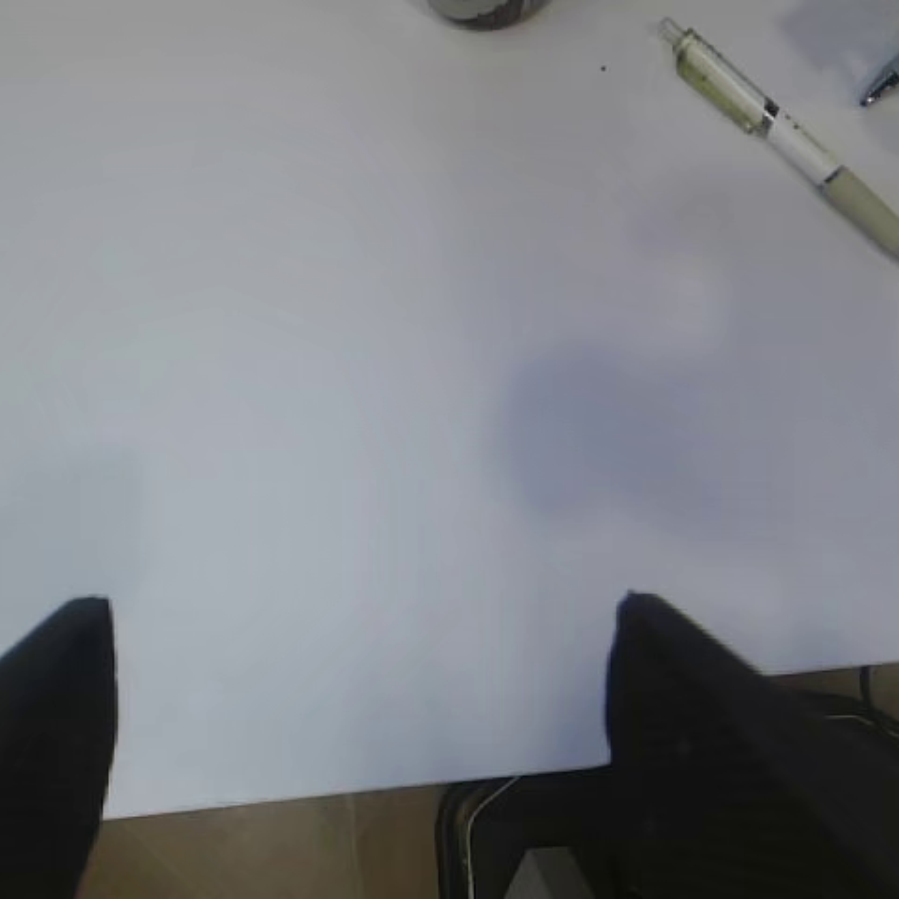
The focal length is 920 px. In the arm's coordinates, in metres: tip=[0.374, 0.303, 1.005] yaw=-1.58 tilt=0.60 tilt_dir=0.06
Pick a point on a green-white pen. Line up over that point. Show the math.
Green-white pen: pixel (703, 66)
Spot straight below the gripper: (377, 642)
Offset right in the picture ≈ 0.133 m
Offset up in the picture ≈ 0.232 m
Picture right, in the arm's axes = (cos(yaw), sin(yaw)) = (cos(-1.58), sin(-1.58)) = (-0.009, -1.000)
Picture up, in the arm's axes = (-sin(yaw), cos(yaw)) = (1.000, -0.009)
Move = offset right × picture right + offset up × picture up = 0.133 × (-0.009, -1.000) + 0.232 × (1.000, -0.009) = (0.231, -0.135) m
Target = tip + move = (0.374, 0.303) + (0.231, -0.135) = (0.605, 0.168) m
Distance to move = √(0.231² + (-0.135)²) = 0.268 m
Lined up already (within 0.02 m)? 0.268 ≥ 0.02, so no
